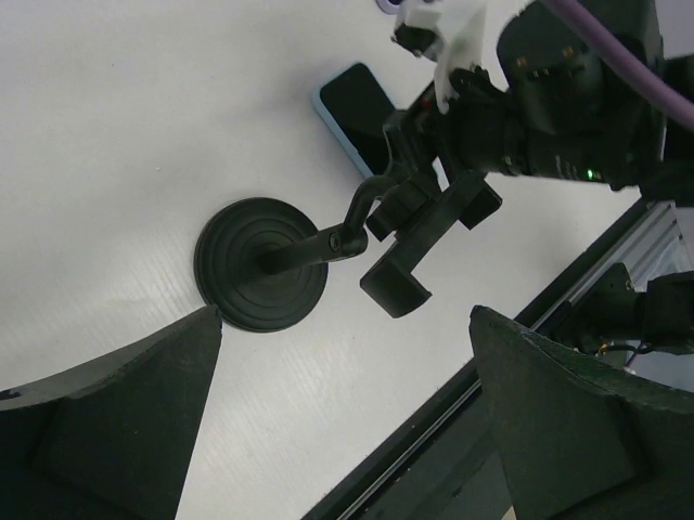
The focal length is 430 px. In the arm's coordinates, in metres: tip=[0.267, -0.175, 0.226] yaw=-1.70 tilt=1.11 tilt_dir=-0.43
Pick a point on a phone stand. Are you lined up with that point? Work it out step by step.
Phone stand: pixel (260, 265)
Going straight down, the gripper lands at: (205, 321)
Offset right in the picture ≈ 0.038 m
Offset up in the picture ≈ 0.045 m
Picture right, in the arm's axes = (cos(yaw), sin(yaw)) = (cos(-1.70), sin(-1.70)) = (-0.129, -0.992)
Picture up, in the arm's axes = (-sin(yaw), cos(yaw)) = (0.992, -0.129)
Move = offset right × picture right + offset up × picture up = 0.038 × (-0.129, -0.992) + 0.045 × (0.992, -0.129) = (0.040, -0.044) m
Goal = tip + move = (0.267, -0.175) + (0.040, -0.044) = (0.307, -0.219) m
Distance to move = √(0.040² + (-0.044)²) = 0.059 m
Lined up (within 0.02 m)? 0.059 ≥ 0.02, so no
